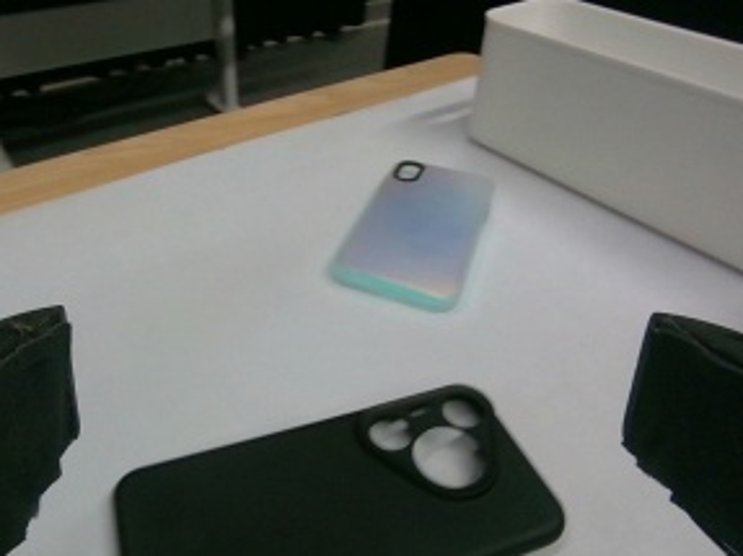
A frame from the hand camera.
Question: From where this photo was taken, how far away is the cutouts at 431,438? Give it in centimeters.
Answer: 23.5 centimeters

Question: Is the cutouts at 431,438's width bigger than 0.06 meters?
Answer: nope

